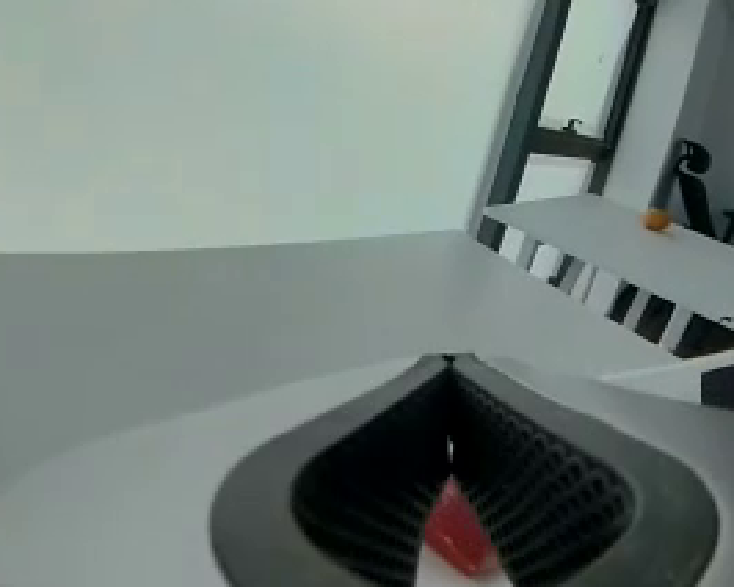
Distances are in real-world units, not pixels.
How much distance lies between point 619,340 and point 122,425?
19.40 inches

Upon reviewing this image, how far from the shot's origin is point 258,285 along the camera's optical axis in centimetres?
43.9

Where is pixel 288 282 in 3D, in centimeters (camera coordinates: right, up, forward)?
(-8.3, 1.0, 45.6)

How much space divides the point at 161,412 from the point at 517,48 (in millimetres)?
1249

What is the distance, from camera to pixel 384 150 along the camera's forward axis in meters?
0.97

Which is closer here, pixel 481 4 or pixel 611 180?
pixel 481 4

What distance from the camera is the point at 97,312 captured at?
344mm

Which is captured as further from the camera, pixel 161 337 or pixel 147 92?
pixel 147 92

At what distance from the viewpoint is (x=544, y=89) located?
3.552ft

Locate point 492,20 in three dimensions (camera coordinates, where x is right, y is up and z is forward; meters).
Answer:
(0.331, 0.734, 0.927)

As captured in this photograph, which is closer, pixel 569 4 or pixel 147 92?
pixel 147 92

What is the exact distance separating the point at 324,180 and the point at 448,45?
0.47m

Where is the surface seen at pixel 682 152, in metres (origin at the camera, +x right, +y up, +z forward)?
(1.655, 0.639, 1.710)

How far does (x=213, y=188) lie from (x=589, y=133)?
1511mm

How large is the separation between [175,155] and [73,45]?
0.830 ft

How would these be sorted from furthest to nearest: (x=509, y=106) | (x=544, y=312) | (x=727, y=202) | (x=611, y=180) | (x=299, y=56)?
1. (x=727, y=202)
2. (x=611, y=180)
3. (x=509, y=106)
4. (x=299, y=56)
5. (x=544, y=312)

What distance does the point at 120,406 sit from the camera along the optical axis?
27.9cm

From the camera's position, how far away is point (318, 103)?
80.4 cm

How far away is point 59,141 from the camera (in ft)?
1.93

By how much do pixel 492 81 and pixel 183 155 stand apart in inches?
33.88

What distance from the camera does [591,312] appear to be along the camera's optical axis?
51.4 centimetres

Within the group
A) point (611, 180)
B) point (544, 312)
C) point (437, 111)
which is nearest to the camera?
point (544, 312)

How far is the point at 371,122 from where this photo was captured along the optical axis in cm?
90.4
